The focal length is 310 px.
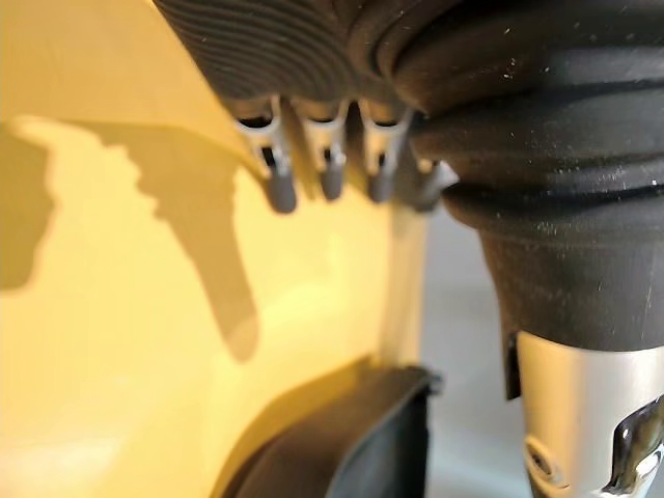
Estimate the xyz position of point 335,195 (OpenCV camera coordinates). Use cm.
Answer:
(-0.3, -3.1, 15.5)

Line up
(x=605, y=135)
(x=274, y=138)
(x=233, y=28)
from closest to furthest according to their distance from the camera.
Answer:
(x=605, y=135), (x=233, y=28), (x=274, y=138)

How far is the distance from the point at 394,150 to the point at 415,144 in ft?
0.26

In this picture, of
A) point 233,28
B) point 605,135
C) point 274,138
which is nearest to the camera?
point 605,135

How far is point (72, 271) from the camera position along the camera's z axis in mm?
61

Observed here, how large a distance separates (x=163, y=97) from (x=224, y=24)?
29mm

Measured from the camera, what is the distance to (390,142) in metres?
0.13

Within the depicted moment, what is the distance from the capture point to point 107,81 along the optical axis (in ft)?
0.22

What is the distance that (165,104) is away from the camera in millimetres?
79

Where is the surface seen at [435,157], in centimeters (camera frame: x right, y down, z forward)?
(1.8, -2.0, 6.1)

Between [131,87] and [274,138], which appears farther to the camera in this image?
[274,138]

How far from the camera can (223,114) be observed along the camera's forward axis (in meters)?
0.10

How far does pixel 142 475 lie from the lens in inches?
3.00

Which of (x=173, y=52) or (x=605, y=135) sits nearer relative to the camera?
(x=605, y=135)

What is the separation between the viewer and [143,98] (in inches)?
2.90

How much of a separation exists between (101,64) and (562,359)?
0.10m

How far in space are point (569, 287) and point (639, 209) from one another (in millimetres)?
13

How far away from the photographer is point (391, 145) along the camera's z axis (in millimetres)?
136

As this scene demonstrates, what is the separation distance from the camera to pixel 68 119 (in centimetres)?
6.1

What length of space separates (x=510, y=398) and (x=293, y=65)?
0.290ft

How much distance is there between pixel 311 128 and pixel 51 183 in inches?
3.45

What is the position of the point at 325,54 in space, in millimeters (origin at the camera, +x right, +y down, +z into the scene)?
(-3, -44, 68)
